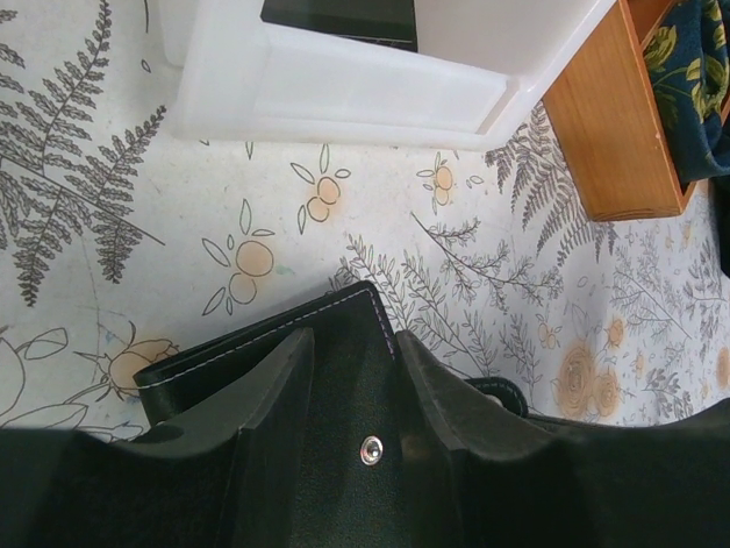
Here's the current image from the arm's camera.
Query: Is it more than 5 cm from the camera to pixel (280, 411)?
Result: Yes
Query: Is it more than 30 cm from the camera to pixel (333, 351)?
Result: No
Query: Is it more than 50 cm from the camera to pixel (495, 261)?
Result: No
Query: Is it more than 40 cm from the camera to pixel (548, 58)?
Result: No
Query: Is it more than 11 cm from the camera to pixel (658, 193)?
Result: Yes
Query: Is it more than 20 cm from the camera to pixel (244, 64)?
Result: No
